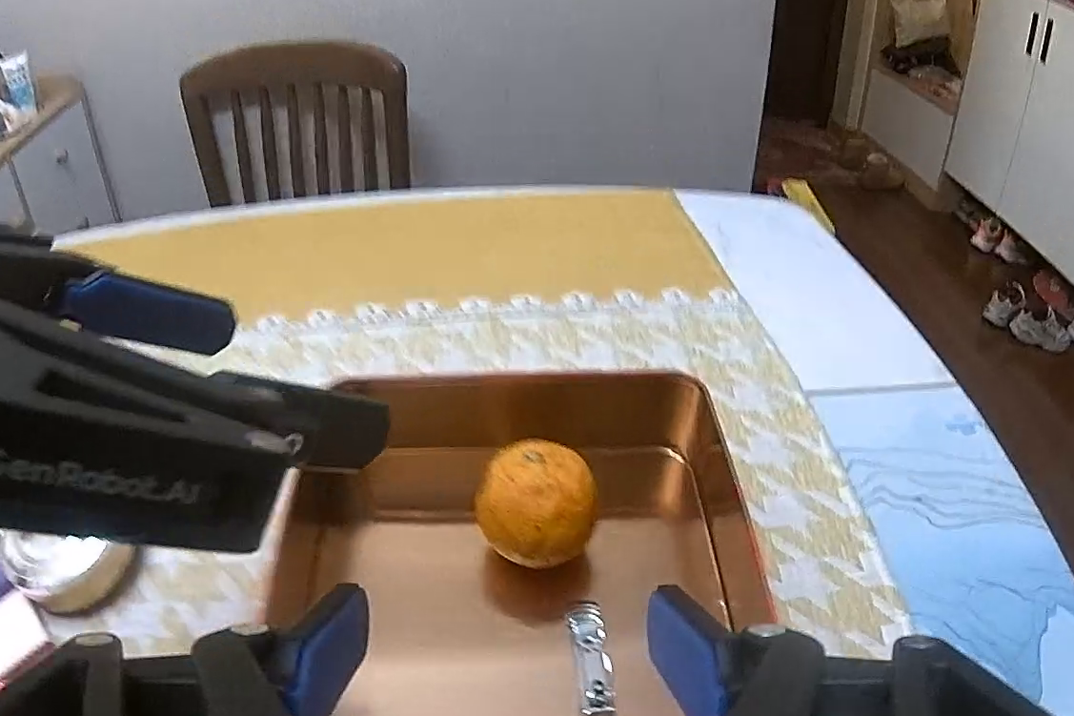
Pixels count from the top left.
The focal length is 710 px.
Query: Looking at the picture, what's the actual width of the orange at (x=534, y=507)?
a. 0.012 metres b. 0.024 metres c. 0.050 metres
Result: c
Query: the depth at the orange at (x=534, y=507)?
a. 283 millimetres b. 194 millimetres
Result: a
